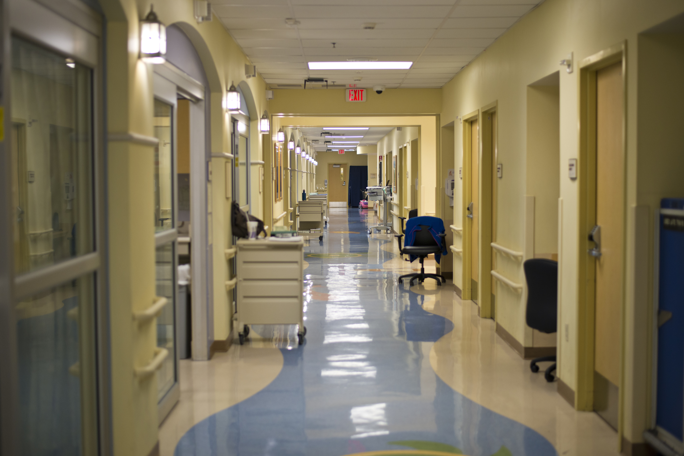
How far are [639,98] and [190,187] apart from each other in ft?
10.9

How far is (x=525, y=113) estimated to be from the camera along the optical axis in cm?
494

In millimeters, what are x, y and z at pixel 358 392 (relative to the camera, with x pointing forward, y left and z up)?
(4176, -118, -1175)

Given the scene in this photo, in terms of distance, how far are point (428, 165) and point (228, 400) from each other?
24.6 ft

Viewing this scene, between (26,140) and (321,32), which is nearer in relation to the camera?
(26,140)

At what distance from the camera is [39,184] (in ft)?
7.64

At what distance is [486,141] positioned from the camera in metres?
6.39

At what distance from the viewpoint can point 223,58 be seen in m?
5.07

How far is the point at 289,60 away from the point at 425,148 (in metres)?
4.65

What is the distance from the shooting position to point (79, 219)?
2.56 metres

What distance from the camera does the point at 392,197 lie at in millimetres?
16781

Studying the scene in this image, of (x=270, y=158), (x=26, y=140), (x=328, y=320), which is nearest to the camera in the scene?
(x=26, y=140)

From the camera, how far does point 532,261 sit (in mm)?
4480

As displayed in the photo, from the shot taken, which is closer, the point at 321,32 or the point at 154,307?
the point at 154,307

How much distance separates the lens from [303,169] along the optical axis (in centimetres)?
2073

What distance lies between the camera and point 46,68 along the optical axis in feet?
7.58

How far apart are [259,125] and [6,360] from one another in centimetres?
572

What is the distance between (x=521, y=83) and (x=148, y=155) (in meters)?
3.36

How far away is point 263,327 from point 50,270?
13.2 ft

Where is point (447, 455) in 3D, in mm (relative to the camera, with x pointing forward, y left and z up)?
(3158, -570, -1233)

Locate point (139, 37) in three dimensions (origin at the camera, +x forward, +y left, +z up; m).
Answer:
(2.88, 1.00, 0.94)

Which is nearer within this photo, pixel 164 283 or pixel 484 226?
pixel 164 283

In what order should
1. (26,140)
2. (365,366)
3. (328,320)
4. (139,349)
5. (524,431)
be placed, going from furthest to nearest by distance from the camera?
(328,320) → (365,366) → (524,431) → (139,349) → (26,140)
